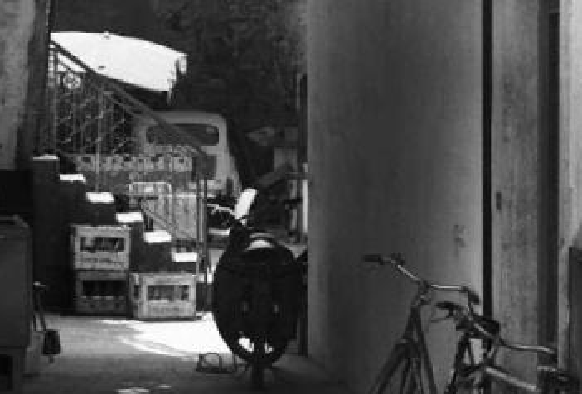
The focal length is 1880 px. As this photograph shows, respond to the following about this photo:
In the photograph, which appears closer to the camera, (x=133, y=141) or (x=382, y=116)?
(x=382, y=116)

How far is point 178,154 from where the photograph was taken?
21011 mm

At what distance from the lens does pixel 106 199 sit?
1972 cm

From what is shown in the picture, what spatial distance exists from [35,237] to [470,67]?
10279mm

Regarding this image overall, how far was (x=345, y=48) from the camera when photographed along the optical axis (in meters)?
13.6

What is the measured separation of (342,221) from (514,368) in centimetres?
513

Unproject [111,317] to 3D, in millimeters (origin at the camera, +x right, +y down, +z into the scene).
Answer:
(-1795, 1205, 18757)

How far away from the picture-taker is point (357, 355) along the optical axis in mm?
13186

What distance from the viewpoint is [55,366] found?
14.7 metres

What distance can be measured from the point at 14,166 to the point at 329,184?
4723 mm

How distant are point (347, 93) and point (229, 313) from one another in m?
1.82

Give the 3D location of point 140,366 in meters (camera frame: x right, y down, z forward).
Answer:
(-1.19, 1.34, 14.78)

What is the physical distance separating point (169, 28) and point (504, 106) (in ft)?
75.3

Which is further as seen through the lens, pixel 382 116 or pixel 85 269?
pixel 85 269

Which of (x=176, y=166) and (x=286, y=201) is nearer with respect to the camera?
(x=286, y=201)

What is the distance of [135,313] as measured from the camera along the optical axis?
1867cm

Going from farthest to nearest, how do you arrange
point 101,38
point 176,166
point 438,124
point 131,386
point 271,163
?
point 271,163 > point 101,38 > point 176,166 > point 131,386 > point 438,124

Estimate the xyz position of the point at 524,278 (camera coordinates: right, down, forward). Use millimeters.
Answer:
(1102, 387, 8874)

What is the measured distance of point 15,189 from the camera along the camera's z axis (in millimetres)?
15452

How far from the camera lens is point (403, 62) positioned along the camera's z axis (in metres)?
11.6

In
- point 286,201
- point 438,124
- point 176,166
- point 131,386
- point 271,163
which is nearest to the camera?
point 438,124

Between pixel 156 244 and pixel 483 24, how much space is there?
10512 millimetres

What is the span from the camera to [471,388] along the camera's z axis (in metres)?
7.80
